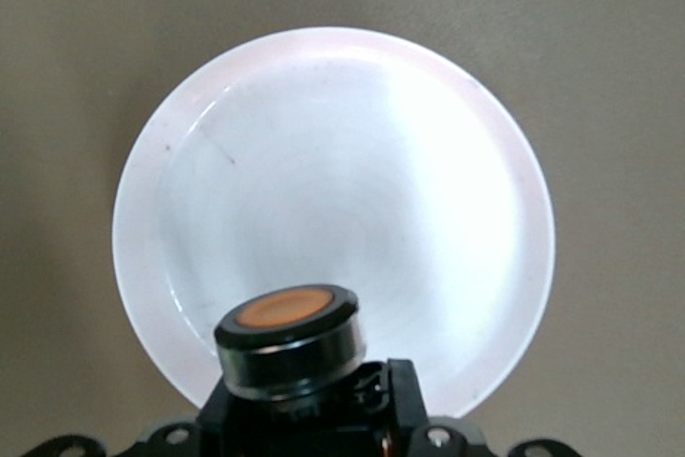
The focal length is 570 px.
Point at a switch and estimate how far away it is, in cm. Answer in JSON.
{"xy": [288, 340], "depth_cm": 12.5}
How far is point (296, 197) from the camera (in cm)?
25.0
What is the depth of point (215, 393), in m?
0.139
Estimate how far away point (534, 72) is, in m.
0.242
